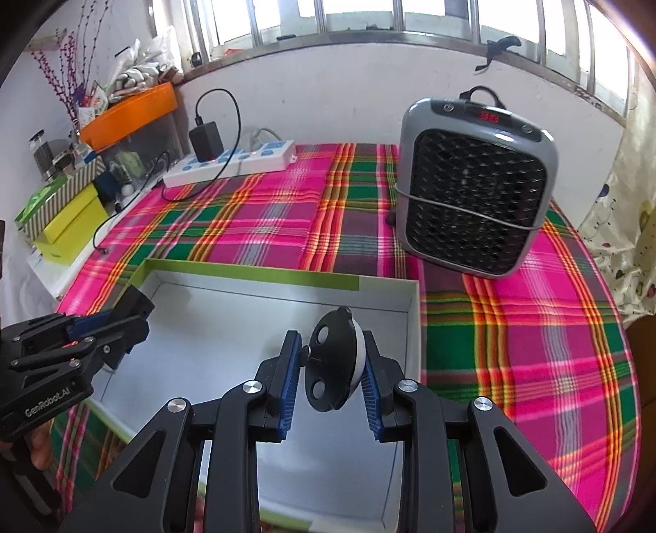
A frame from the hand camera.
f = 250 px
Tell me the distance from the viewpoint to the surface at (536, 352). (in cm)
13.5 cm

How far away from the viewer does the grey fan heater at (476, 193) sit (cm)?
13.6 cm

From where the camera stands, is the round black-and-white gadget at (334, 363) or the surface at (242, 355) closer?
the round black-and-white gadget at (334, 363)

depth from camera for the surface at (183, 118)
(in cm)
46.9 cm

Which sits in front relative to the camera, the surface at (171, 436) or the surface at (235, 89)?
the surface at (171, 436)

How far is the surface at (137, 308) from me, looking through this camera (cm)?
13.7 cm

Under 6 cm from the camera, the surface at (509, 127)? Answer yes or no.
no

The grey fan heater at (476, 193) from the round black-and-white gadget at (334, 363), distance (cm)?
13.5 cm

